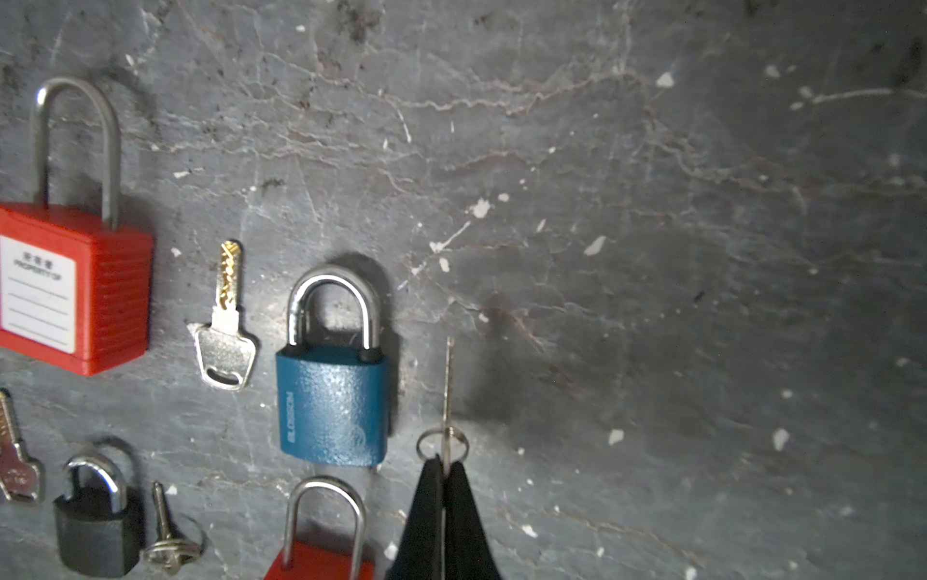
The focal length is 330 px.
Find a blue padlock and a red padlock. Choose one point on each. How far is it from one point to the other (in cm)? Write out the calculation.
Blue padlock: pixel (333, 381), depth ≈ 10.5 cm
Red padlock: pixel (75, 260), depth ≈ 10.1 cm
Difference in the image plane ≈ 8.7 cm
Depth difference = 10.5 - 10.1 = 0.4 cm
Straight-line distance = √(difference in the image plane² + depth difference²) = √(8.7² + 0.4²) = 8.7 cm
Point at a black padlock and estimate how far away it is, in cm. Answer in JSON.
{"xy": [98, 516], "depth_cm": 13.2}
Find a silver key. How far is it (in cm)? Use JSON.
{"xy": [227, 349], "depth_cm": 12.2}
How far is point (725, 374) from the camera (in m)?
0.104
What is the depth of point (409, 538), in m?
0.066
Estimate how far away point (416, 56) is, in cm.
9.7
